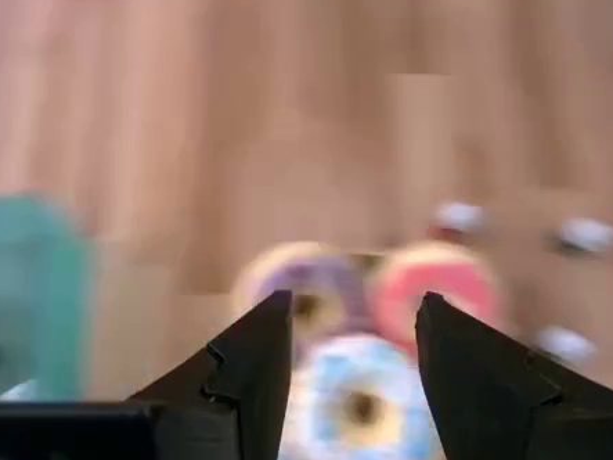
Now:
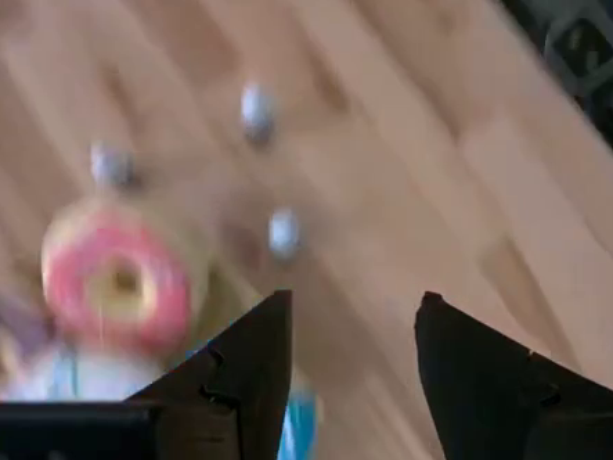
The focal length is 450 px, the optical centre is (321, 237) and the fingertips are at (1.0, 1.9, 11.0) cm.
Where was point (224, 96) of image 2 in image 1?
[557, 202]
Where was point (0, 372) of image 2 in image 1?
[315, 321]
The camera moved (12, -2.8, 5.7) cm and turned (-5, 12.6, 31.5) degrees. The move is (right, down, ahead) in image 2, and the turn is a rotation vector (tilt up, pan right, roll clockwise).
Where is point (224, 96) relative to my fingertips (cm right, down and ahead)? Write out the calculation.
In image 1: (557, 202)
Lens distortion: small
Corrected for the turn = (557, 202) rotated by (5, -12.6, -31.5) degrees = (391, 81)
Parallax in x = 391 - 224 = 167 px
Pixels from centre = 391 - 321 = 70 px
Depth = (focal length * move right - pixels from centre * move ahead) / parallax = (450 * 12 - 70 * 5.7) / 167 = (5400 - 399) / 167 = 5001 / 167 = 29.9 cm
Right of the camera = (x - centre x) * depth / focal length = (224 - 321) * 29.9 / 450 = -6.4 cm
Down from the camera = (y - centre y) * depth / focal length = (96 - 237) * 29.9 / 450 = -9.4 cm
From the fingertips = (right, down, depth) - fingertips = (-6.4, -9.4, 29.9) - (1.0, 1.9, 11.0) = (-7.4, -11.3, 18.9) cm
Between the fingers? no
